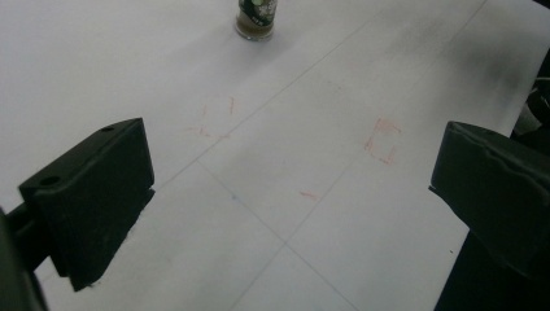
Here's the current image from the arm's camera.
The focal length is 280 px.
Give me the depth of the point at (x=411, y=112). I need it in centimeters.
around 28.4 cm
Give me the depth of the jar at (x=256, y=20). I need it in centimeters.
around 26.9 cm
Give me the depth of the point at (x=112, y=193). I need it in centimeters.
around 6.7 cm
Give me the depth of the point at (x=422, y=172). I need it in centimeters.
around 25.0 cm
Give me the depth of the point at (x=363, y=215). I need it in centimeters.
around 22.1 cm
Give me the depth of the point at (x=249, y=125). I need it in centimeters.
around 24.1 cm
